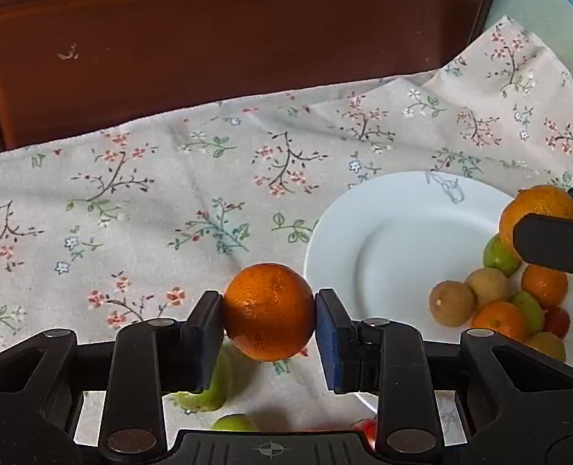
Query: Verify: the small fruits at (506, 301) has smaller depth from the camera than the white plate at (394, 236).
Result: Yes.
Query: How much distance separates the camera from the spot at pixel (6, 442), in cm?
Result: Approximately 5.7 centimeters.
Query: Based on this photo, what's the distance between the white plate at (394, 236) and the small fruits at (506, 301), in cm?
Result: Approximately 8.6 centimeters.
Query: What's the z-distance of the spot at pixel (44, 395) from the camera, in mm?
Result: Approximately 71 millimeters.
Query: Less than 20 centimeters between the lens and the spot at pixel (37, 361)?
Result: Yes.
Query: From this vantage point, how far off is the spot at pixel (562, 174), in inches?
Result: Approximately 15.0 inches.
